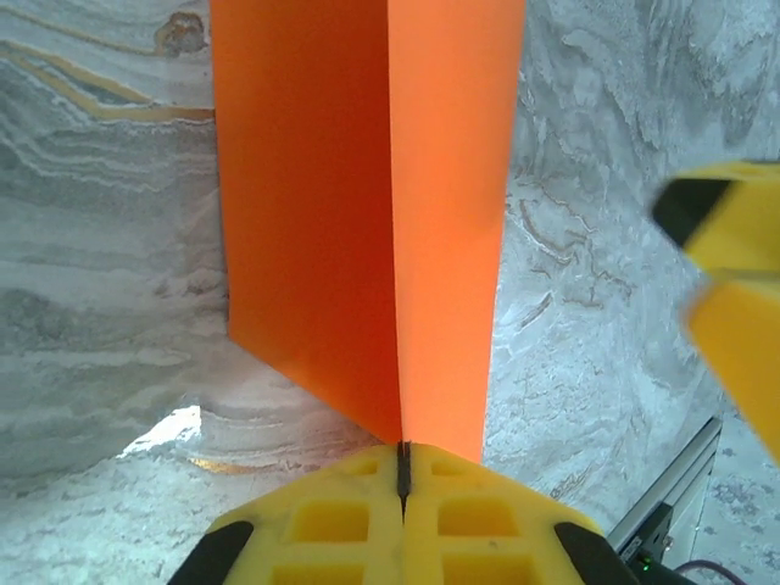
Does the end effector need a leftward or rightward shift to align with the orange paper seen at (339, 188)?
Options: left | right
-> left
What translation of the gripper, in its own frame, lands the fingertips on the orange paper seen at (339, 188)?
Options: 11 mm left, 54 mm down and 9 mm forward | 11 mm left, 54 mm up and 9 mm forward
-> 11 mm left, 54 mm up and 9 mm forward
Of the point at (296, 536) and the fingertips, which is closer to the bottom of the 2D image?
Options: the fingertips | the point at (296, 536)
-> the point at (296, 536)
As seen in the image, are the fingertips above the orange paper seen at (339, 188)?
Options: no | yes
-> no
